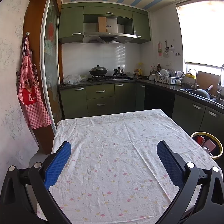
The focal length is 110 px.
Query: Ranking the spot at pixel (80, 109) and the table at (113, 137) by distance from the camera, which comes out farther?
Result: the spot at pixel (80, 109)
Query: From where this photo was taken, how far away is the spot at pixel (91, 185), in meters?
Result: 0.231 m
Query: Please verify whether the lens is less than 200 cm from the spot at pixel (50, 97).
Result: yes
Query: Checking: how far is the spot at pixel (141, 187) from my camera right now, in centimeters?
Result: 21.8 cm
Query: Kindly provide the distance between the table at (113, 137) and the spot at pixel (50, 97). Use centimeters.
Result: 96.3 cm
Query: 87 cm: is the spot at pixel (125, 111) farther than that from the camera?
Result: yes
